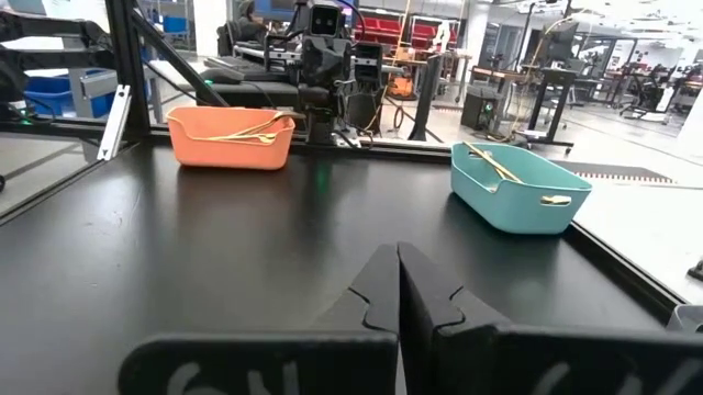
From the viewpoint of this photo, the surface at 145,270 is 345 millimeters away.
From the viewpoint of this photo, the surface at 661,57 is 4639 millimeters away.
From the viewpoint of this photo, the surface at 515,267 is 432 millimeters away.
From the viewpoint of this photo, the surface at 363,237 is 452 millimeters away.
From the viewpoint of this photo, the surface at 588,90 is 4934 millimeters away.
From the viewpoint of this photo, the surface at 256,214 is 474 millimeters away.
